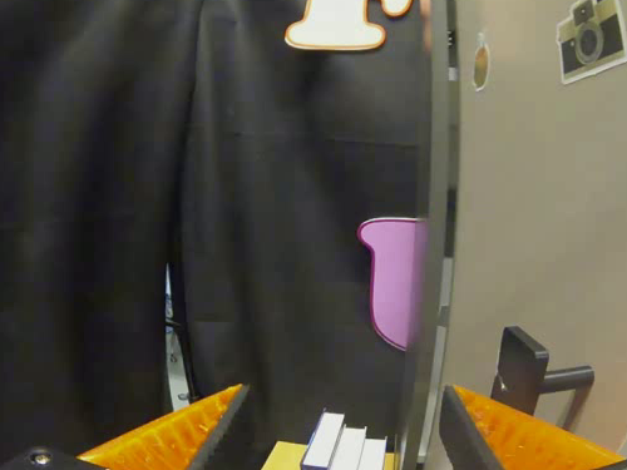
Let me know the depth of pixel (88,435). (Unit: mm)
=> 428mm or so.
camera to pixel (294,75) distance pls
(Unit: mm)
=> Around 656mm.
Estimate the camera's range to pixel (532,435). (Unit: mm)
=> 97mm or so.
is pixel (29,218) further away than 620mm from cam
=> No
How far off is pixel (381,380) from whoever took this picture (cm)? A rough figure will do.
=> 74cm from the camera.
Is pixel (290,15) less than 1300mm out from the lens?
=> Yes
